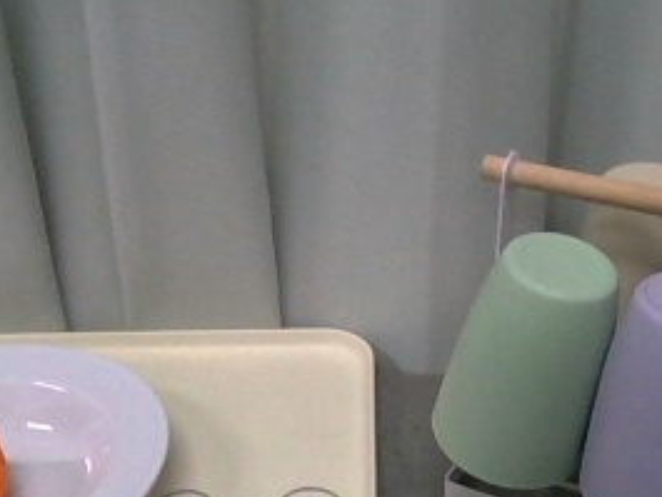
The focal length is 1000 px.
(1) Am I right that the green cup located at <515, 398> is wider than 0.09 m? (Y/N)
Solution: N
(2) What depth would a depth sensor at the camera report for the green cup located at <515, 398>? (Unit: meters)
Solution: 0.452
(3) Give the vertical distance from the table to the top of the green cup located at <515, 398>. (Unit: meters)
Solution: 0.163
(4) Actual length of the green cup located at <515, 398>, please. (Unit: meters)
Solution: 0.121
